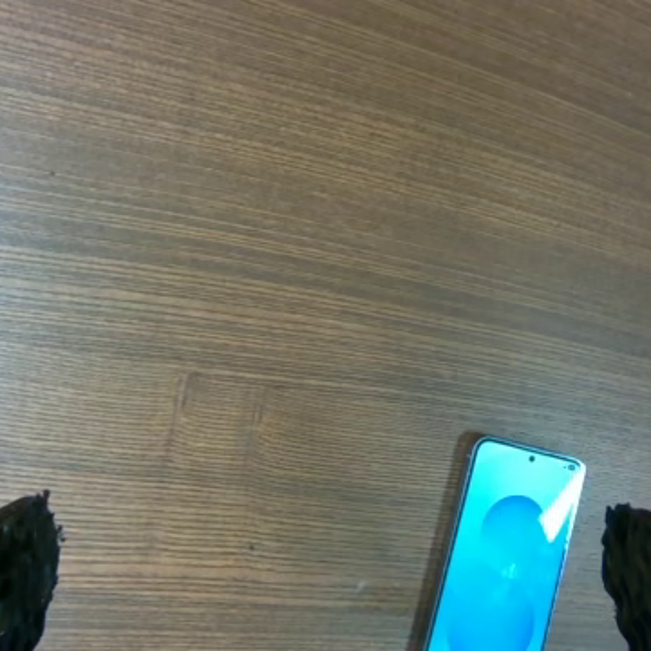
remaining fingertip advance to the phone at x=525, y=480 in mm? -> 176 mm
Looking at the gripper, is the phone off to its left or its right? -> Right
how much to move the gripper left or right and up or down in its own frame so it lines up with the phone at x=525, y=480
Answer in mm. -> Right 98 mm, down 140 mm
